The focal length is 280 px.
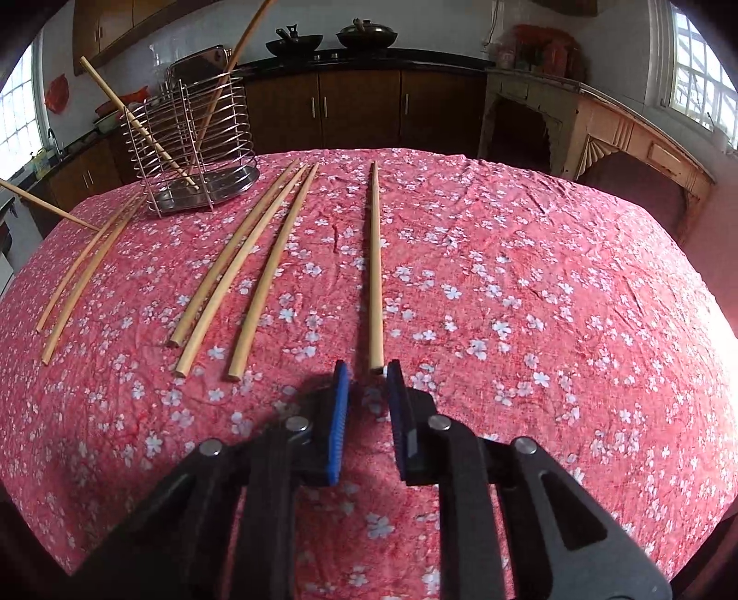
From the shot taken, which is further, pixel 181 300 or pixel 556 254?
pixel 556 254

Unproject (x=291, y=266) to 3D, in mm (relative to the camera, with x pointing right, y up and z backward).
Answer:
(-51, 23, -183)

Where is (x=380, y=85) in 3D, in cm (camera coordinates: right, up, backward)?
(5.8, 98.9, -102.4)

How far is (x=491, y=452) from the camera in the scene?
0.069 meters

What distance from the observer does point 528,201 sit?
26.6 centimetres

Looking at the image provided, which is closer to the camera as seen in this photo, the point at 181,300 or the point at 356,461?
the point at 356,461

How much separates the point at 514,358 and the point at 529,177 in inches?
12.26

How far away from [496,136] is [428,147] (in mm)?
353

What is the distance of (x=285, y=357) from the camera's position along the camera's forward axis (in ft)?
0.450

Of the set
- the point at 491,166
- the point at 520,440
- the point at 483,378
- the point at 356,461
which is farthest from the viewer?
the point at 491,166

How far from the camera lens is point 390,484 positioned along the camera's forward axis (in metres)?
0.097

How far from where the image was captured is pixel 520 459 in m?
0.060

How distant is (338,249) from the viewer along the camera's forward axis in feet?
0.644

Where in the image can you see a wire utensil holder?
(194, 139)

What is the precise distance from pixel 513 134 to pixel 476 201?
122.8 centimetres

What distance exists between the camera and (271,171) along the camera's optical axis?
30.0 cm

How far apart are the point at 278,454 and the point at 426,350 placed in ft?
0.310

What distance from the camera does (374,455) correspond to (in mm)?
106

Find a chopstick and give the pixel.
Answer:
[376, 277]
